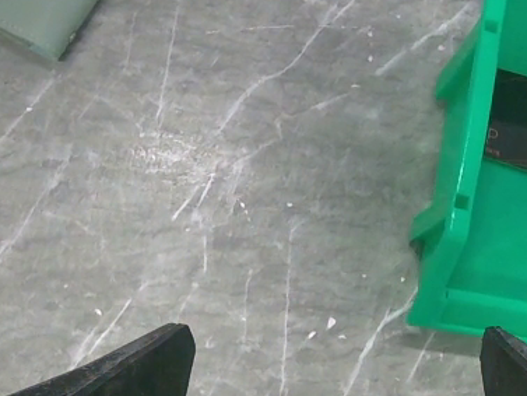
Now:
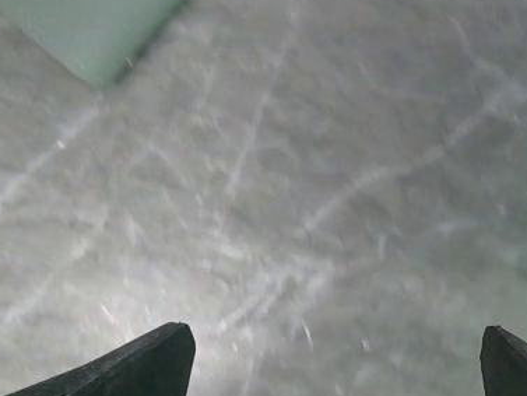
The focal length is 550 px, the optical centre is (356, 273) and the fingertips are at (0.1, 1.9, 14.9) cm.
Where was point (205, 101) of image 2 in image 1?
[129, 59]
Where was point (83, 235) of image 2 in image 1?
[55, 171]
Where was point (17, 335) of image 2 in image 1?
[10, 262]
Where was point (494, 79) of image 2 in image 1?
[319, 6]
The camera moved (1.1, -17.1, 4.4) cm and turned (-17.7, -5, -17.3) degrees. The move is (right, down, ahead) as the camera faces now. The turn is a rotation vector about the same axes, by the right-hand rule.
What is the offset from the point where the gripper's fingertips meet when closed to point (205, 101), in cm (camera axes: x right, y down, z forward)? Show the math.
Same point in image 1: (129, 59)
Lens distortion: small
Without the rotation = (129, 59) rotated by (17.7, 5, 17.3) degrees = (256, -226)
Parallax in y = -226 - 101 = -327 px
Pixels from centre = -226 - 273 = -499 px
Depth = (focal length × move down - pixels from centre × move ahead) / parallax = (550 × (-17.1) - (-499) × 4.4) / (-327) = (-9405 - (-2195.6)) / (-327) = -7209.4 / (-327) = 22.0 cm
Right of the camera = (x - centre x) × depth / focal length = (205 - 356) × 22.0 / 550 = -6.0 cm
Down from the camera = (y - centre y) × depth / focal length = (101 - 273) × 22.0 / 550 = -6.9 cm
Offset = (right, down, depth) - fingertips = (-6.0, -6.9, 22.0) - (0.1, 1.9, 14.9) = (-6.1, -8.8, 7.1) cm
Between the fingers? no
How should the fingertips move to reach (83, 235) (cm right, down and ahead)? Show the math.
Same point in image 1: (55, 171)
Lens distortion: small
Without the rotation = (55, 171) rotated by (17.7, 5, 17.3) degrees = (152, -102)
Parallax in y = -102 - 235 = -337 px
Pixels from centre = -102 - 273 = -375 px
Depth = (focal length × move down - pixels from centre × move ahead) / parallax = (550 × (-17.1) - (-375) × 4.4) / (-337) = (-9405 - (-1650)) / (-337) = -7755 / (-337) = 23.0 cm
Right of the camera = (x - centre x) × depth / focal length = (83 - 356) × 23.0 / 550 = -11.4 cm
Down from the camera = (y - centre y) × depth / focal length = (235 - 273) × 23.0 / 550 = -1.6 cm
Offset = (right, down, depth) - fingertips = (-11.4, -1.6, 23.0) - (0.1, 1.9, 14.9) = (-11.5, -3.5, 8.1) cm
Between the fingers? no
